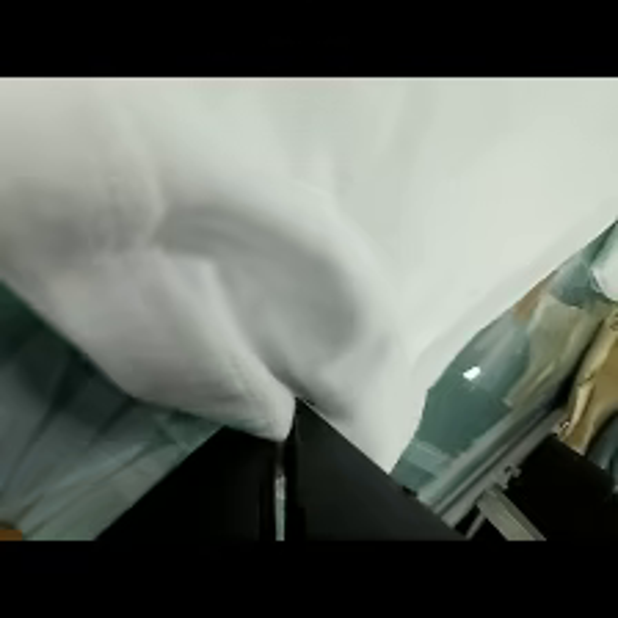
**What's the distance from my viewpoint to point [602, 351]? A rough figure will do. Tell me briefly.**
Looks like 64 cm.

**Determine whether point [569, 423] is positioned at a distance of less than 120 cm from the camera. Write 1 for yes and 0 for no.**
1

**Now find how far point [597, 362] is from point [602, 429]. A rough figure will do. Tell me briefly.**
I'd say 11 cm.

**Determine whether point [506, 514] is located at a distance greater than 40 cm from the camera. Write 1 for yes and 0 for no.**
1

